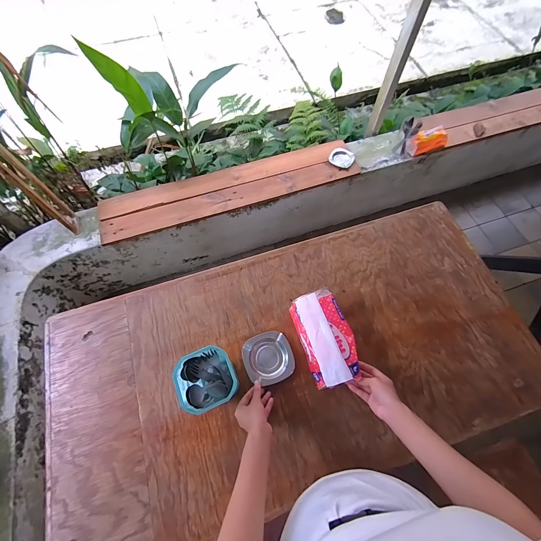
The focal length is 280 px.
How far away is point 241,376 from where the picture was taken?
0.641m

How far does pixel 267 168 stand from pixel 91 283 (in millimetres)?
1068

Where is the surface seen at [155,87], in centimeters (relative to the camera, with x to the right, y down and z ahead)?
(-46.7, -74.4, 111.8)

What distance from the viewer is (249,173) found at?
52.32 inches

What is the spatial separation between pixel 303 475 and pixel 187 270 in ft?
4.232

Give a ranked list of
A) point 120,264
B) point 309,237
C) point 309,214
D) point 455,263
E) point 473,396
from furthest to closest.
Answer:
point 309,237, point 309,214, point 120,264, point 455,263, point 473,396

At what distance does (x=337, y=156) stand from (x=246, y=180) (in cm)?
47.0

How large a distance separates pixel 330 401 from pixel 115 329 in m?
0.548

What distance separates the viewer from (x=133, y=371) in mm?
651

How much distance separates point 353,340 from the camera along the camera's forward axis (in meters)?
0.595

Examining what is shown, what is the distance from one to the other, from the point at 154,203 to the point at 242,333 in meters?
0.892

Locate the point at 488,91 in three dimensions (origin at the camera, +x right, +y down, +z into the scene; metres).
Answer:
(1.499, -1.231, 1.897)

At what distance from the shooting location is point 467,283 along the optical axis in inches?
28.77

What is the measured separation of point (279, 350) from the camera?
2.142ft

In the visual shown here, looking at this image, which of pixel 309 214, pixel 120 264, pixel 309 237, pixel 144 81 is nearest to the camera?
pixel 144 81

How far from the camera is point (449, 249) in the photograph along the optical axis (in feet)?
2.507

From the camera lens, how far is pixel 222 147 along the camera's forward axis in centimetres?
213.8

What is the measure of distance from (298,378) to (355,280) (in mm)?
292

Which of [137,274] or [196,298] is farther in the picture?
[137,274]

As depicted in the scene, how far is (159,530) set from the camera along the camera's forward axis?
0.533 metres

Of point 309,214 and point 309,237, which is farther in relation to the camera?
point 309,237

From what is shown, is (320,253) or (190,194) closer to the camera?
(320,253)

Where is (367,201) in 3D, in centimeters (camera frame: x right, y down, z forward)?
(58.6, -41.5, 166.9)
